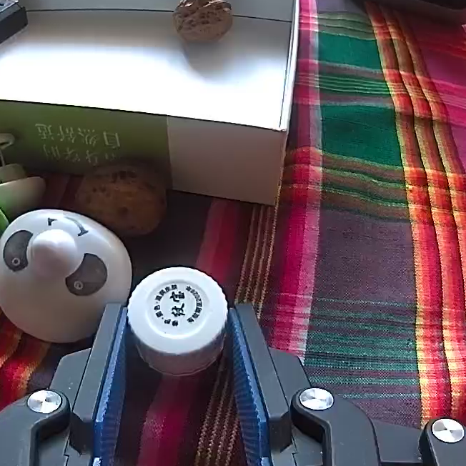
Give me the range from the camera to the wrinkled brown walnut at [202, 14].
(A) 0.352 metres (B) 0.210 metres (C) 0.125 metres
(B) 0.210 metres
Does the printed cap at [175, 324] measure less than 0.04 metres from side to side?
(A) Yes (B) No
(A) Yes
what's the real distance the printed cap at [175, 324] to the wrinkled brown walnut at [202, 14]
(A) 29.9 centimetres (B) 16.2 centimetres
(B) 16.2 centimetres
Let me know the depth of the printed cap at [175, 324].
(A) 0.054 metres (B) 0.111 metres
(B) 0.111 metres
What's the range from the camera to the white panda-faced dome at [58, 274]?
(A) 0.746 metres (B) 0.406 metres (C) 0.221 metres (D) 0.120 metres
(D) 0.120 metres
